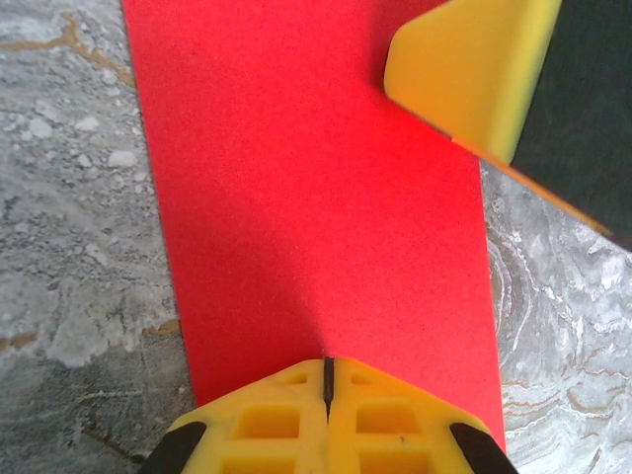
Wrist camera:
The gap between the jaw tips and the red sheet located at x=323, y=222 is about 3.9 cm.
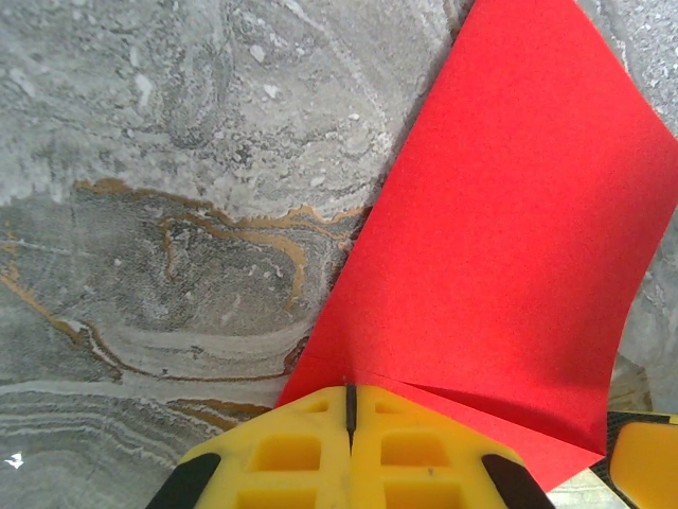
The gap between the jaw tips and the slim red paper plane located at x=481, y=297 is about 4.3 cm.
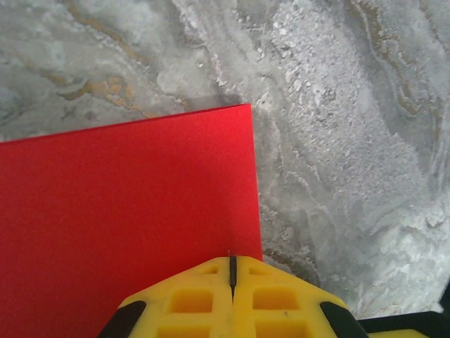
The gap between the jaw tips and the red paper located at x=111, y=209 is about 4.6 cm.
